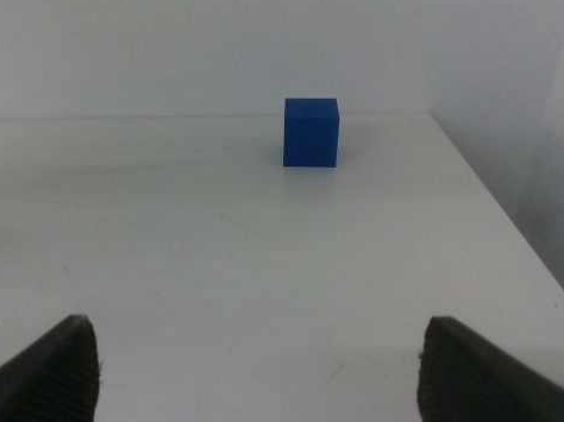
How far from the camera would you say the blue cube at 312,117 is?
~48.8 centimeters.
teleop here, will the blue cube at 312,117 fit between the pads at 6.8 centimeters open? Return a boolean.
True
